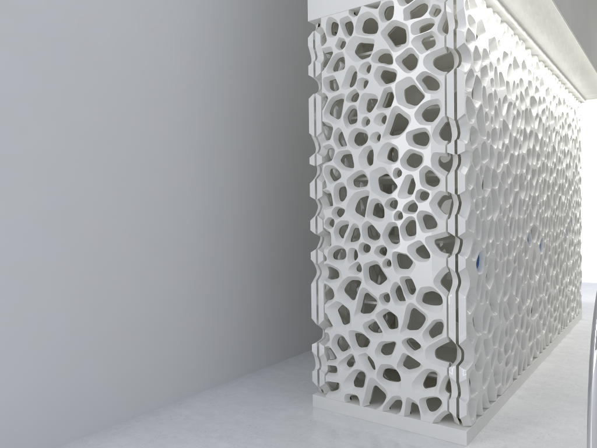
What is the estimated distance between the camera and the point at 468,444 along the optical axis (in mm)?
3487

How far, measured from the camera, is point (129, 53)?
3987 mm

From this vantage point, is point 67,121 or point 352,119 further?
point 352,119

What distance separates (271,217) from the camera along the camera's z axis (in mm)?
5371

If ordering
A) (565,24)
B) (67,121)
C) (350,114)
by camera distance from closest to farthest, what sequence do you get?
(67,121), (350,114), (565,24)

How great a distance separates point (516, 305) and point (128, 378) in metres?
3.28

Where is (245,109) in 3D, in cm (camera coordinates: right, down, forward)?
(-52, -112, 505)

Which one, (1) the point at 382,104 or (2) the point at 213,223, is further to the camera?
(2) the point at 213,223

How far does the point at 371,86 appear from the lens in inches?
150

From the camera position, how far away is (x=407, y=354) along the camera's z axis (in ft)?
12.1

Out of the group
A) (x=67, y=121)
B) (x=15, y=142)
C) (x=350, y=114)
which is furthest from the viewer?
(x=350, y=114)

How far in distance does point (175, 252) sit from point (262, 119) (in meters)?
1.71

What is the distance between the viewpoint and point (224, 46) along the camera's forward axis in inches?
190

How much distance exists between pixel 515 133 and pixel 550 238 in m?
1.78

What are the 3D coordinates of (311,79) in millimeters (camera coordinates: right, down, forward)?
(144, -1659, 5943)

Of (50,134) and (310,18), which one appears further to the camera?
(310,18)

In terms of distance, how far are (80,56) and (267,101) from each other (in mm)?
2072

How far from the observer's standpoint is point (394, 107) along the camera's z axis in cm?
372

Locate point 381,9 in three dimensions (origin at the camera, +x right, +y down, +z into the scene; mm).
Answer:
(607, -1567, 3780)

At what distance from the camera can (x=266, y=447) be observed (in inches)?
137

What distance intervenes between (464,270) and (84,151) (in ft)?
9.09

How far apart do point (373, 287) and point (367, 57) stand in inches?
70.7

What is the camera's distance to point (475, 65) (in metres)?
3.69
